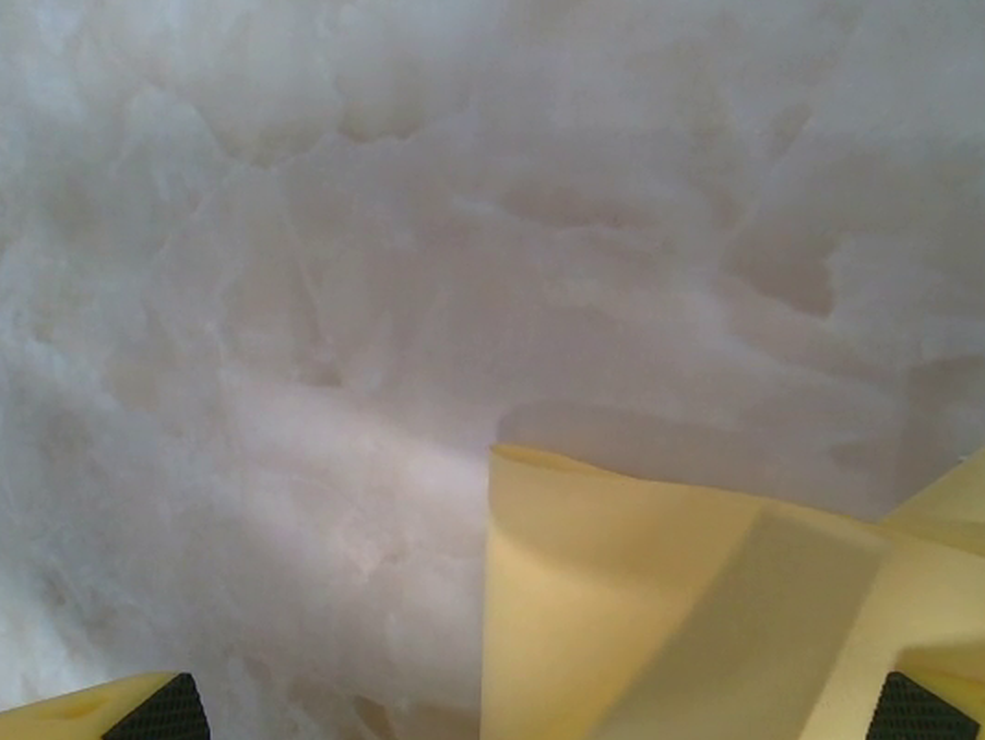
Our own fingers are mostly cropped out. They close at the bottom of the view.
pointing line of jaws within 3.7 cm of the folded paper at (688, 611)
yes

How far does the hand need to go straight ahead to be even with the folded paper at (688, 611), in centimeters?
1.1

